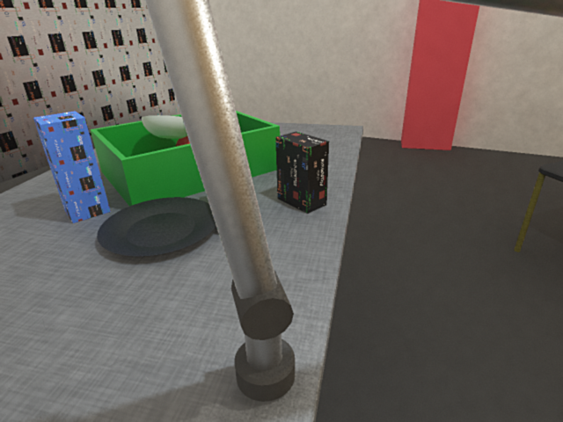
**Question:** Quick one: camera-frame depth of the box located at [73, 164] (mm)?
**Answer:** 736 mm

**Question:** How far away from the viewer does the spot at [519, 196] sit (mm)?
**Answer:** 2454 mm

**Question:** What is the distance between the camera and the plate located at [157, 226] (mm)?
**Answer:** 749 mm

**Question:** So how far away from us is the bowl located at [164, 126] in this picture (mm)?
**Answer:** 929 mm

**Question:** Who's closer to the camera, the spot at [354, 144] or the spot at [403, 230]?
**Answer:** The spot at [354, 144]

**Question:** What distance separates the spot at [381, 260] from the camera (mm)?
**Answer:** 1861 mm

